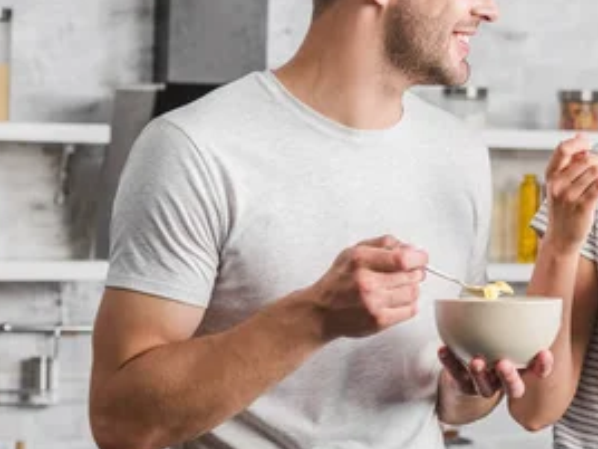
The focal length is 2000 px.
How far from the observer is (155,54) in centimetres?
486

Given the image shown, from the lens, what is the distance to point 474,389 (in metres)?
2.44

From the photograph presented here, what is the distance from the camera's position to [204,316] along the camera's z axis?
2.46 metres

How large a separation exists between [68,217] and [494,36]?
121 cm

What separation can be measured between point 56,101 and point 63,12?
8.5 inches

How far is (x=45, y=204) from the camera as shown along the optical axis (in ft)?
15.9

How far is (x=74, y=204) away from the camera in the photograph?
4852 mm

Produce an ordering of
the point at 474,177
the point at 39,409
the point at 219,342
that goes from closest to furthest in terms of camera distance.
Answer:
the point at 219,342 → the point at 474,177 → the point at 39,409

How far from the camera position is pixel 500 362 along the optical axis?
235cm

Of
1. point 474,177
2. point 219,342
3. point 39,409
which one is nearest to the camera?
point 219,342

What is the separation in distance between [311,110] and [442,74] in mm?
190

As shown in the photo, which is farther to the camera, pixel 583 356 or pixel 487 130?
pixel 487 130

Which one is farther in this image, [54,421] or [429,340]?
[54,421]

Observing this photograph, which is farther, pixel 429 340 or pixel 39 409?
pixel 39 409

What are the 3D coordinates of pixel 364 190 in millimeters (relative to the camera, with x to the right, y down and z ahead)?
(83, -42, 2529)

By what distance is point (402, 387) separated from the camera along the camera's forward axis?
2.51 m

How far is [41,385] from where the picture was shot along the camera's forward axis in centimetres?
478

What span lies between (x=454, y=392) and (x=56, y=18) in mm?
2553

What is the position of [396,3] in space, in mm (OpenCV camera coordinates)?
(126, -287, 2609)

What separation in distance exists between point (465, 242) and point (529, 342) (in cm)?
34

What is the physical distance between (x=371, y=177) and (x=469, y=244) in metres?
0.22

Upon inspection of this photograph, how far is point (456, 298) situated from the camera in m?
2.42

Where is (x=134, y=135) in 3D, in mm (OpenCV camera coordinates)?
(-375, -204, 4600)
